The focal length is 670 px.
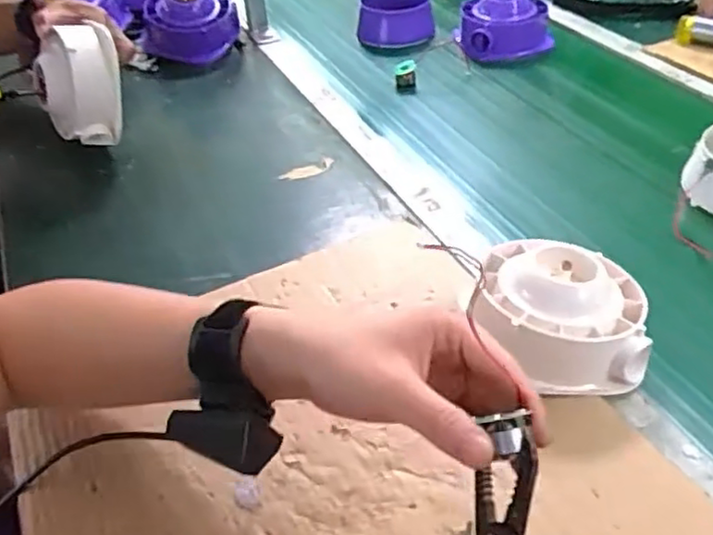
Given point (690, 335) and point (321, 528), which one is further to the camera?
point (690, 335)

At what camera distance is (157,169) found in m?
0.840

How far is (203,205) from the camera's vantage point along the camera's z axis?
78.7cm

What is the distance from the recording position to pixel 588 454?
455 millimetres

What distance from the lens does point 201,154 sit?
839 mm

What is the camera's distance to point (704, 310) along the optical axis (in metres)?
0.601

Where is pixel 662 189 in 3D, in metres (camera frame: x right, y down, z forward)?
(0.330, -0.084, 0.718)

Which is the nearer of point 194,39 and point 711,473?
point 711,473

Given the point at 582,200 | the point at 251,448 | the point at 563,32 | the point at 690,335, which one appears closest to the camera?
the point at 251,448

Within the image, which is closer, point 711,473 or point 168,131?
point 711,473

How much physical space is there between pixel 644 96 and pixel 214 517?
0.759 meters

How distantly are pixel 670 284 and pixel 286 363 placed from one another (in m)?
0.423

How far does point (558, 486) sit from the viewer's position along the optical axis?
0.437 meters

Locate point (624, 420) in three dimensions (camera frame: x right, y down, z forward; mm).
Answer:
(191, 109, 474)

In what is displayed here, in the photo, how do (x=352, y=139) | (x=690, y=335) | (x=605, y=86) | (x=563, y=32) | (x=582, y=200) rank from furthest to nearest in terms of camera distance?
(x=563, y=32) → (x=605, y=86) → (x=352, y=139) → (x=582, y=200) → (x=690, y=335)

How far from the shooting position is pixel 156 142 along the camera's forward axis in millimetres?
864

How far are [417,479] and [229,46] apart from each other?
30.60 inches

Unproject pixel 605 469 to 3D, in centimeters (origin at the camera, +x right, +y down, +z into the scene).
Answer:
(16.7, 13.5, 44.5)

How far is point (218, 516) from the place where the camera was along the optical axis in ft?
1.442

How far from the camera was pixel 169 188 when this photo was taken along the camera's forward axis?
2.712ft

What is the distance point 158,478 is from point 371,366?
0.711 feet

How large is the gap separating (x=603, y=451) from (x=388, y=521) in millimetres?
156

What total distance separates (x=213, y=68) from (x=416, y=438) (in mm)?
715
